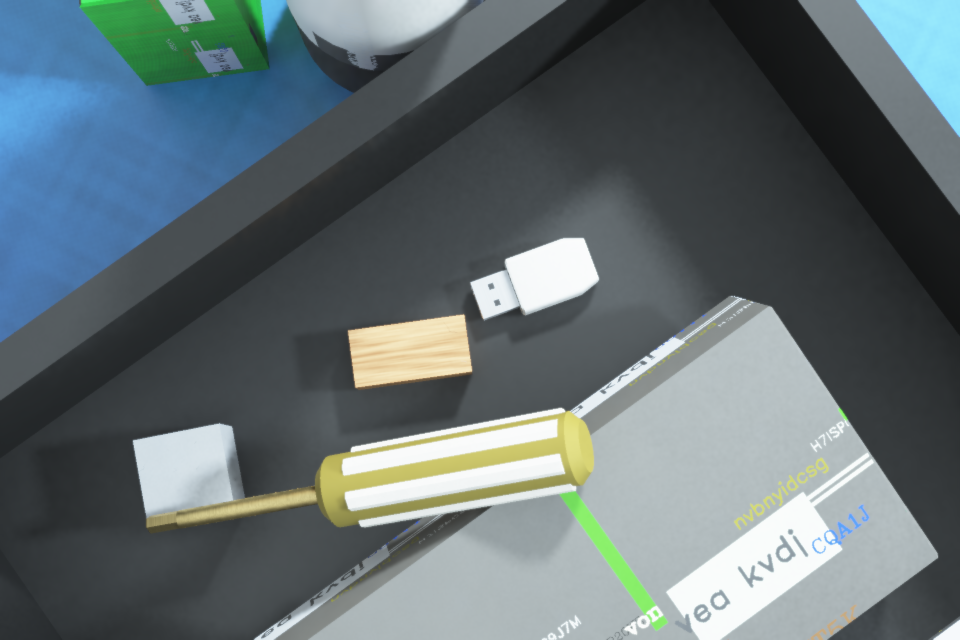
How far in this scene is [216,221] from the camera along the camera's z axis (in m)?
0.462

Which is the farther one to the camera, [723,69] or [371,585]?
[723,69]

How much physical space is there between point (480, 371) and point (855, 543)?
12.3 centimetres

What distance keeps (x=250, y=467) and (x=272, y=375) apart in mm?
29

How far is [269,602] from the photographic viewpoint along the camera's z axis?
0.524 m

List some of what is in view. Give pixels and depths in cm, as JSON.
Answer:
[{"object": "screwdriver", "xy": [427, 474], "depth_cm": 46.3}, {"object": "USB stick", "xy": [537, 279], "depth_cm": 52.3}]

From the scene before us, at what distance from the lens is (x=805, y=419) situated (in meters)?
0.478

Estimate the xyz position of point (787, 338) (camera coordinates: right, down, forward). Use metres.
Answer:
(0.084, 0.005, 0.476)

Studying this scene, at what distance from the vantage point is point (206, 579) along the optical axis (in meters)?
0.525

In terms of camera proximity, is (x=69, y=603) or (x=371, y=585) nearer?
(x=371, y=585)

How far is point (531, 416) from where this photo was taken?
46.5 cm

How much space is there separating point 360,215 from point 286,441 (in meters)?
0.073

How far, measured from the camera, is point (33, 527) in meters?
0.527

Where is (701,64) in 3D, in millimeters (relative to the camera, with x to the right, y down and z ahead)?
(69, -79, 539)

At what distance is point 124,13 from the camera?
463 millimetres

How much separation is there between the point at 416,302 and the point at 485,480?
0.091 metres

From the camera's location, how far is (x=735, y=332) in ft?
1.554
